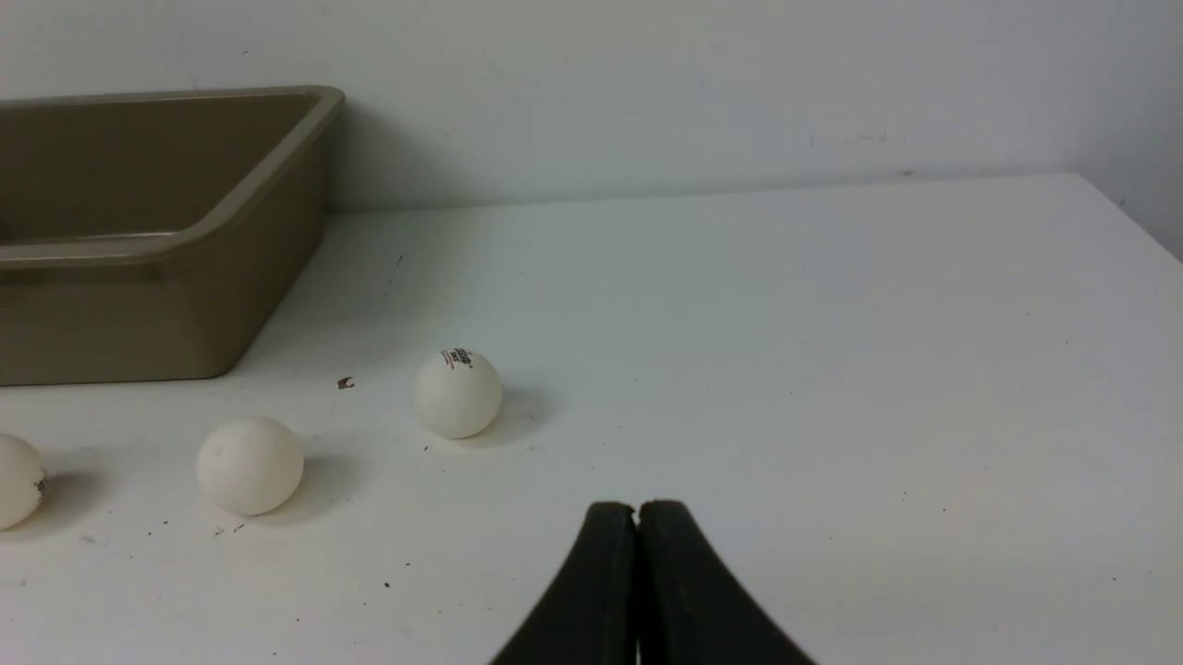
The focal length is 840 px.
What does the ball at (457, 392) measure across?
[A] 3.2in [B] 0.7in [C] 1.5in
C
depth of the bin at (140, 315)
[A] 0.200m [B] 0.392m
B
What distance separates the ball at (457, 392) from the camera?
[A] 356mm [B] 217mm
A
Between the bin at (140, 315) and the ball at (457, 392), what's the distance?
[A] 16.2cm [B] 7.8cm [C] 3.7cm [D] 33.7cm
A
